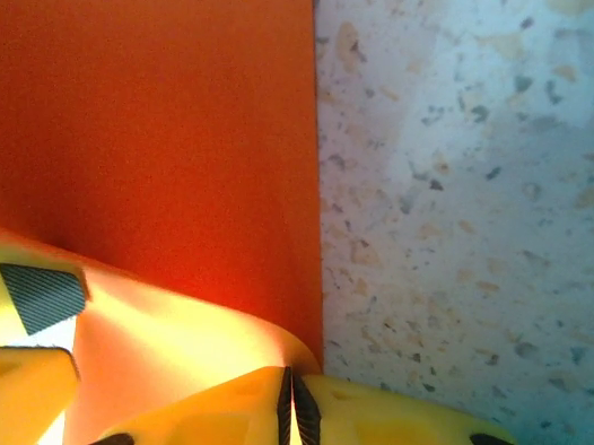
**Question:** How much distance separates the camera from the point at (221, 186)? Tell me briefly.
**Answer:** 2.9 inches.

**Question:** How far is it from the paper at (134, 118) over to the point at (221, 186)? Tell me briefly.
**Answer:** About 0.7 inches, straight-line.

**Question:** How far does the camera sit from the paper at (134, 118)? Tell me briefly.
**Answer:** That's 2.9 inches.

